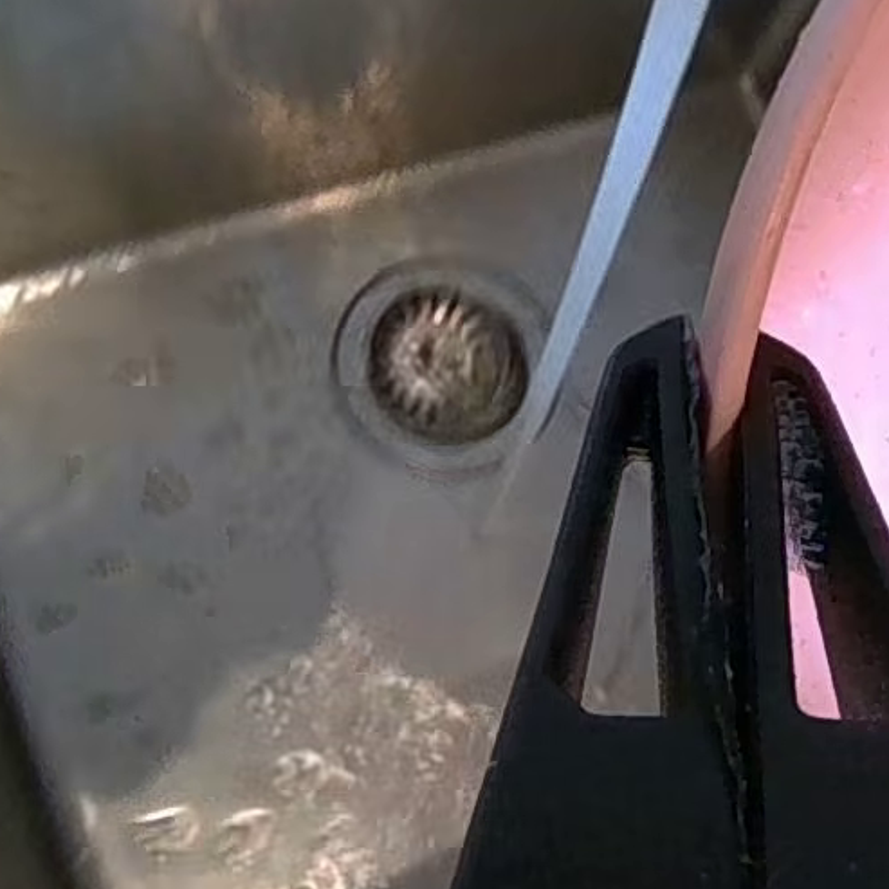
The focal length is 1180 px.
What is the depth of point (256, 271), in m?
0.607
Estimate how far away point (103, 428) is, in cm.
56.2
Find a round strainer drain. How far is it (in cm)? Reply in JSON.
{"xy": [439, 330], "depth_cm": 62.2}
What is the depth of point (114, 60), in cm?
45.9
